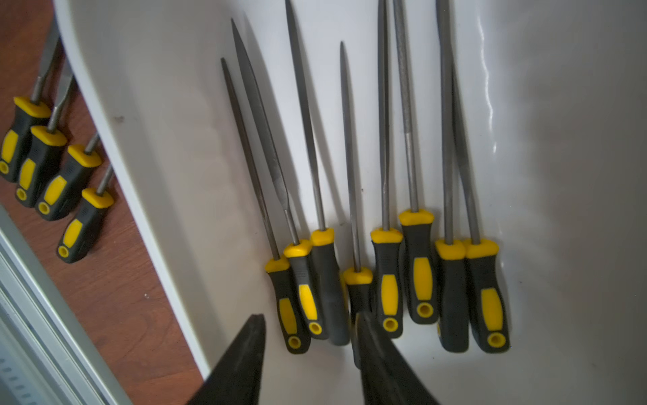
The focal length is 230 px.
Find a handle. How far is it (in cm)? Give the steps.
Pixel: (488, 318)
Edge pixels: (479, 243), (492, 352)
Size in pixels = √((492 - 479)² + (352 - 243)²) = 110 px
Actual size ≈ 5.7 cm
Depth = focal length · actual size / size in pixels = 230 · 5.7 / 110 = 11.9 cm
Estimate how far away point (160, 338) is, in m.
0.195
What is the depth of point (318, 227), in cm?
13.9
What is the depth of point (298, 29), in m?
0.114
